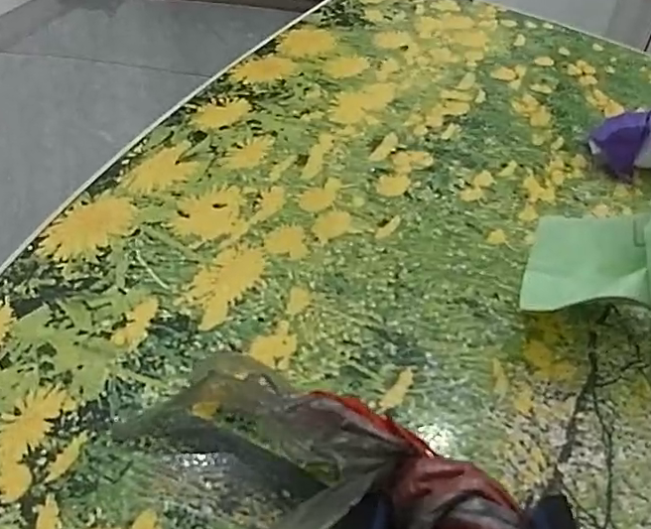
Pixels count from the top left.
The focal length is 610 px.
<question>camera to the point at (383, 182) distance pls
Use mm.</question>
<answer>225</answer>
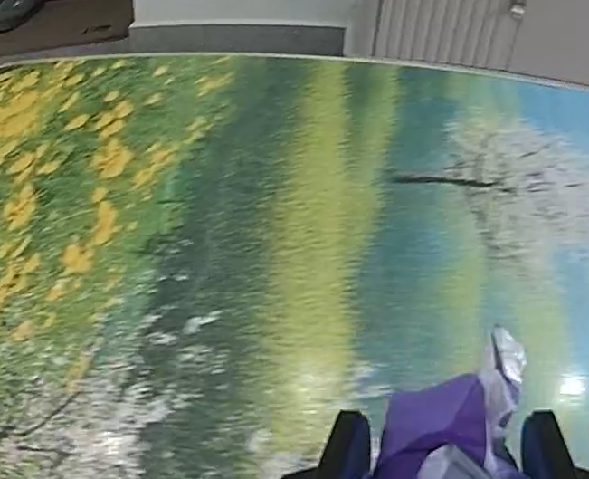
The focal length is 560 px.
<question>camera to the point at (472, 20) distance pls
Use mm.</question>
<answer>1031</answer>
